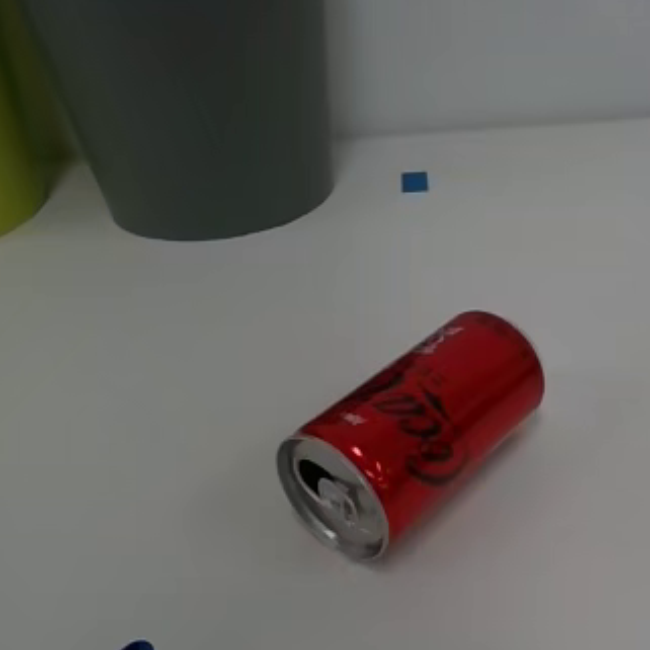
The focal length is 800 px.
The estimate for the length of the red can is 11.0 centimetres.
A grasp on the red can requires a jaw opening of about 5.0 centimetres.
